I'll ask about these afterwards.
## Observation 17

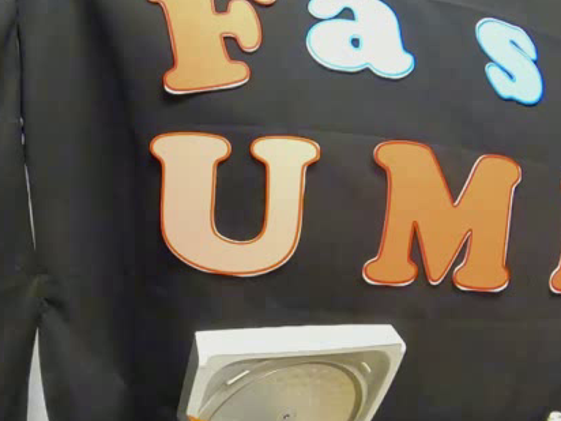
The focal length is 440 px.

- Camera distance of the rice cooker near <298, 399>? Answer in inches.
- ~17 inches
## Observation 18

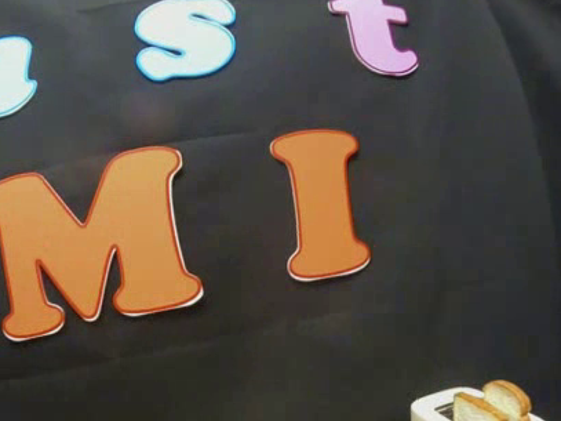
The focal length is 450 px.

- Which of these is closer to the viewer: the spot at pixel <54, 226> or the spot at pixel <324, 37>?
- the spot at pixel <54, 226>
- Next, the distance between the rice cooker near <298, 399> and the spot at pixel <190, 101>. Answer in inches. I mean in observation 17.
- ~27 inches
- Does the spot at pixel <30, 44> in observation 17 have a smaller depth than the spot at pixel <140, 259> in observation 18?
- no
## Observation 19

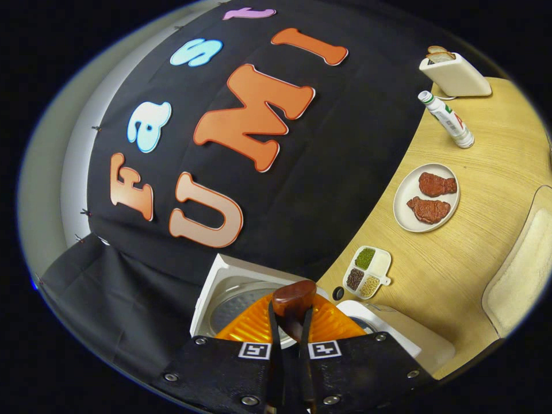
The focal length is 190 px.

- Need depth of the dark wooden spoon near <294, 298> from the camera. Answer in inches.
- ~4 inches
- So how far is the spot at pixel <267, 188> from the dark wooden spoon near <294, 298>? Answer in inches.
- ~22 inches
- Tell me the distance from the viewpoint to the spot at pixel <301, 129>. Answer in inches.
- ~22 inches
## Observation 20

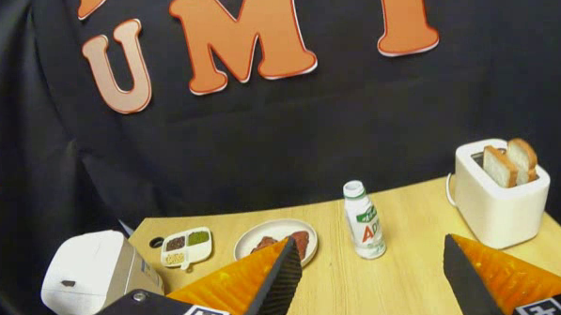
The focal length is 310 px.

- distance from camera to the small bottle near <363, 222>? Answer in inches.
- ~20 inches
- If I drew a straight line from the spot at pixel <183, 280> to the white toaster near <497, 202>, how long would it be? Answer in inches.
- ~28 inches
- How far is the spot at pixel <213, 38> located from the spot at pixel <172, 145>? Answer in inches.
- ~16 inches
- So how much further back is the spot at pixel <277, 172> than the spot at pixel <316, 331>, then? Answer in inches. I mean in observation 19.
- ~21 inches
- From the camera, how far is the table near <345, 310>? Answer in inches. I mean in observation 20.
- ~18 inches
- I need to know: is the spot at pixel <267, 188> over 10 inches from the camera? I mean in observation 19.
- yes
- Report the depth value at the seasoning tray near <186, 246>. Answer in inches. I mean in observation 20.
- ~31 inches
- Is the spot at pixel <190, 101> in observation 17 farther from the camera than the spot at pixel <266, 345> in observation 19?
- yes
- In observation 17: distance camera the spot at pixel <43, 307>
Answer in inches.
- ~34 inches
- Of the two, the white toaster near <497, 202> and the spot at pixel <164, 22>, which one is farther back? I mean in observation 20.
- the spot at pixel <164, 22>
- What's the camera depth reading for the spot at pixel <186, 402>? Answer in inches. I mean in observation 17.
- ~15 inches
